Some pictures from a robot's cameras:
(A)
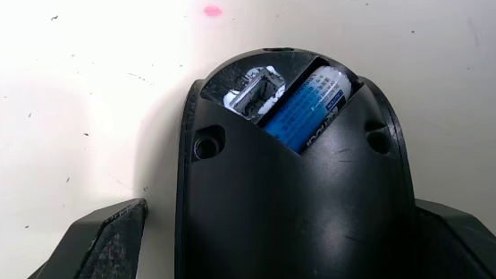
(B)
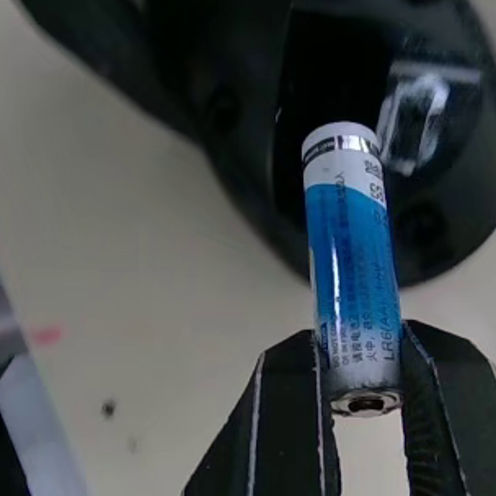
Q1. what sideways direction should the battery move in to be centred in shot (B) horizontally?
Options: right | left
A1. left

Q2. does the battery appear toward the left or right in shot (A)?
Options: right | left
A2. right

